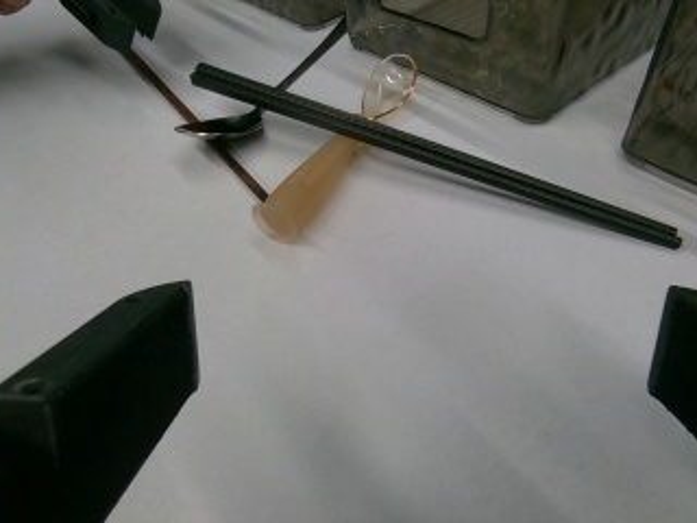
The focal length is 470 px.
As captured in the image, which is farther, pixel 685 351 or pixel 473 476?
pixel 473 476

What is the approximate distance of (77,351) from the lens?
6.4 centimetres

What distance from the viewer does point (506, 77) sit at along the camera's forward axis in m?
0.222

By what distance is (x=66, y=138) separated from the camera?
0.280 m

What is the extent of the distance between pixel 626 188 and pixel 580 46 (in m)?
0.071

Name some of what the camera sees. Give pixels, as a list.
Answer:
- clear bowl [321, 179]

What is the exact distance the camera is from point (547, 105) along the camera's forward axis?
0.719 ft

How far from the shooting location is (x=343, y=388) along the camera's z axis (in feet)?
0.494

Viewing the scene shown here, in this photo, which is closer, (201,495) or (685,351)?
(685,351)

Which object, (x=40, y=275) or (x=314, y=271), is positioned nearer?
(x=314, y=271)

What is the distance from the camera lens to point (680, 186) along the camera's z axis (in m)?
0.185

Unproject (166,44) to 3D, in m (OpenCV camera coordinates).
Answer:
(-0.132, -0.157, 0.349)

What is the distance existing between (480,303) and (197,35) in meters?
0.305

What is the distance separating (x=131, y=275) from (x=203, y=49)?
20.7 cm

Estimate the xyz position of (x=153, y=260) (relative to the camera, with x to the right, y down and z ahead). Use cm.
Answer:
(-8.1, 0.0, 20.2)

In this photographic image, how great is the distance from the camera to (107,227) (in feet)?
0.726

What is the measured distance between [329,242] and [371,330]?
0.152ft

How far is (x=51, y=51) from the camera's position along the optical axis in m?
0.370
